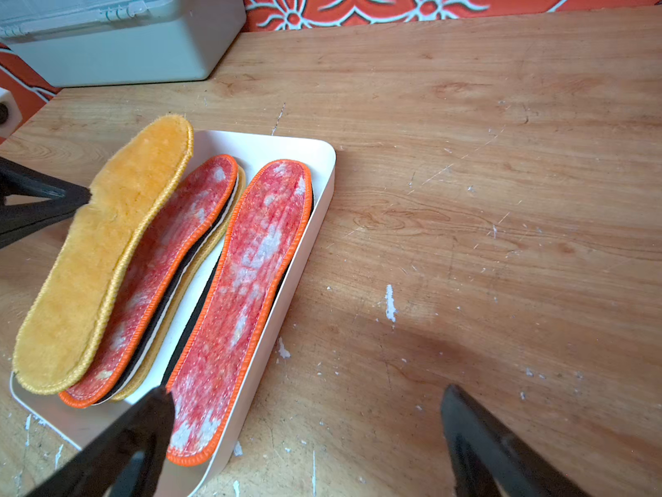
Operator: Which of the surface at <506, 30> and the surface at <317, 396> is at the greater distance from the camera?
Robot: the surface at <506, 30>
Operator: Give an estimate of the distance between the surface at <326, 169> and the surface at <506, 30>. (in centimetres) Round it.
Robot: 33 centimeters
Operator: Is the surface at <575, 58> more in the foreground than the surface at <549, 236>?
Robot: no
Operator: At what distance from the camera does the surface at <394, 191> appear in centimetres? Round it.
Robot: 28 centimeters
